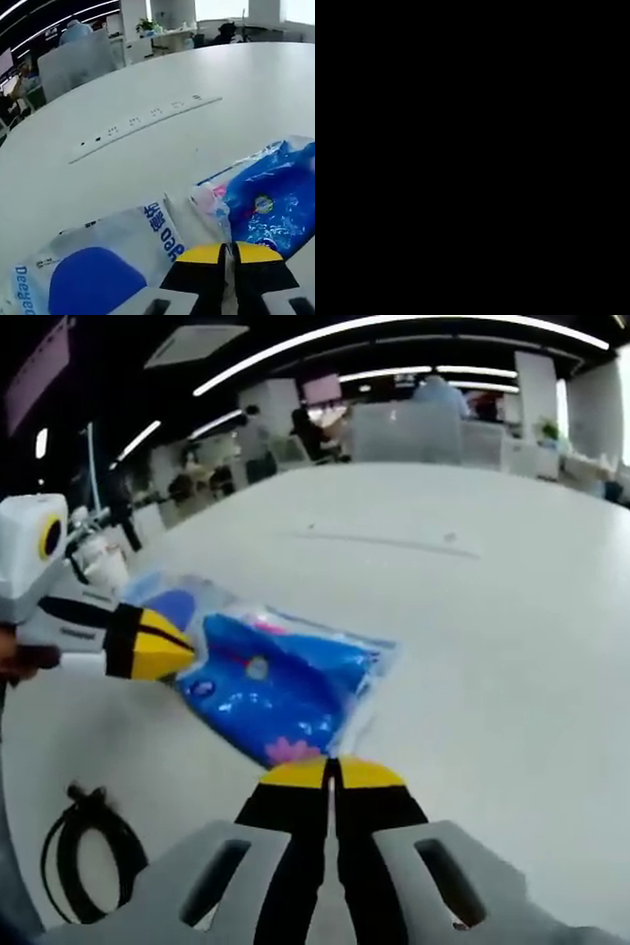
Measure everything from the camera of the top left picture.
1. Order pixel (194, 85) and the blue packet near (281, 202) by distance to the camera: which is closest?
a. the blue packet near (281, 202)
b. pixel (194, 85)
a.
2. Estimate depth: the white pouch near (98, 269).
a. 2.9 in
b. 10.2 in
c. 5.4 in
c.
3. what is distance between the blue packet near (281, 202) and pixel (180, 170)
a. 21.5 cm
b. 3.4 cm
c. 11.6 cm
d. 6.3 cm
c.
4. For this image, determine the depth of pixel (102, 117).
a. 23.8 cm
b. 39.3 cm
b.
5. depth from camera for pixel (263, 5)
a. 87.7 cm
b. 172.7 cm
b.
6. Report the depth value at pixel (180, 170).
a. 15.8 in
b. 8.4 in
b.
